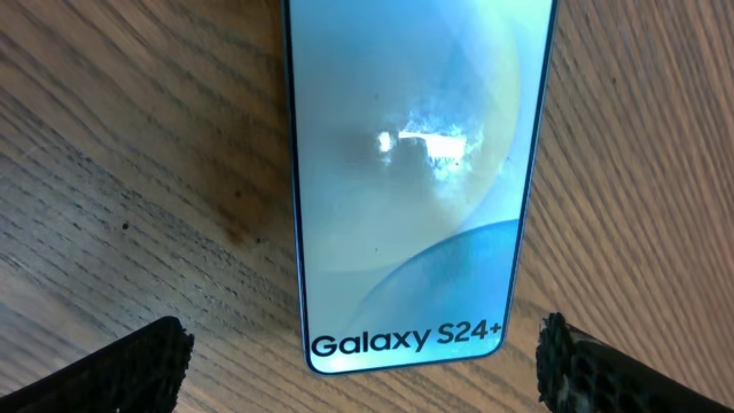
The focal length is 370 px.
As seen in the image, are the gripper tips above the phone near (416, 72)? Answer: No
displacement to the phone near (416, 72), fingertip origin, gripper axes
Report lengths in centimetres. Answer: Right by 1.5 centimetres / up by 6.0 centimetres / forward by 4.1 centimetres
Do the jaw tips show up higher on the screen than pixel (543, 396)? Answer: Yes
